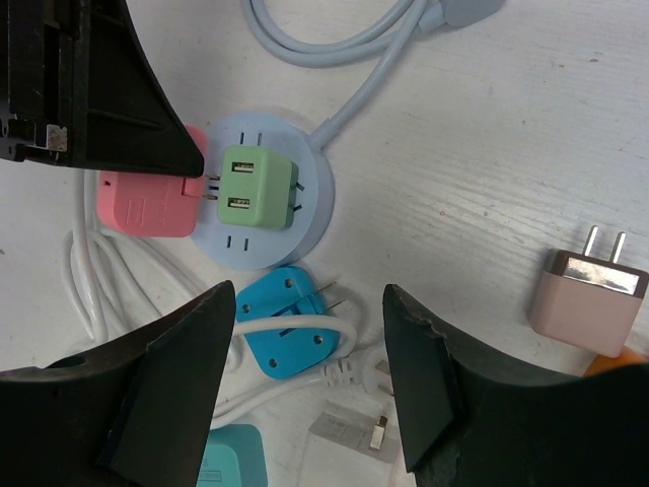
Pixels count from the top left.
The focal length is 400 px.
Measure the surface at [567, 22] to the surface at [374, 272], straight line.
17.7 cm.
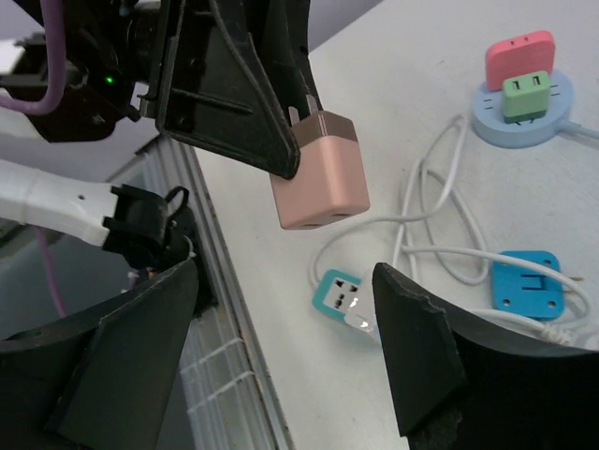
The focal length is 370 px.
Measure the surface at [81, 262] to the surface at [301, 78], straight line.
65.1 cm.
